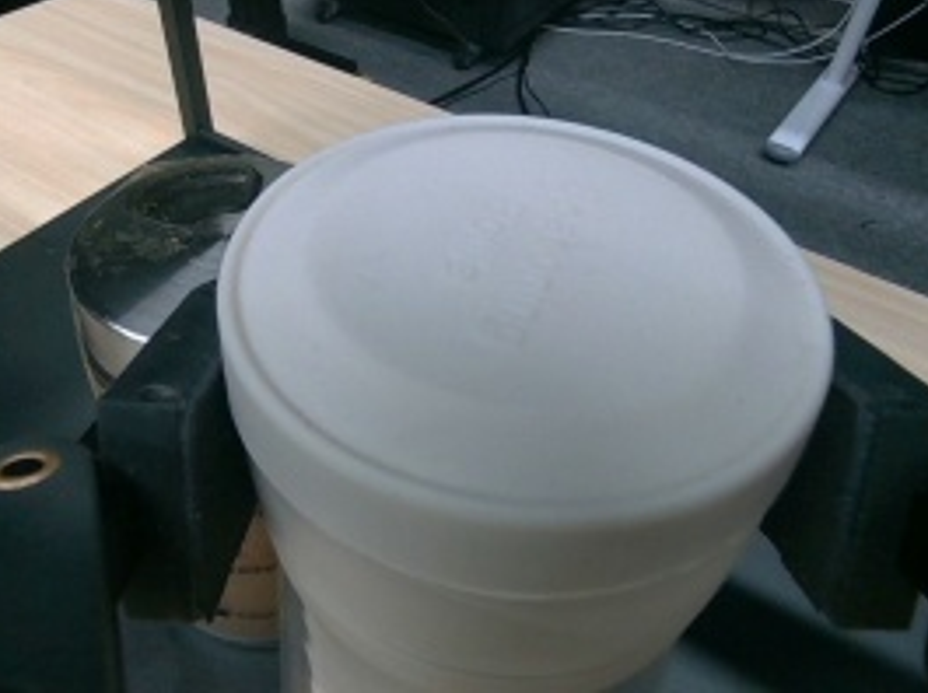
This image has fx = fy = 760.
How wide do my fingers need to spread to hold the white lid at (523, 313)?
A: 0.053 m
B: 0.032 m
A
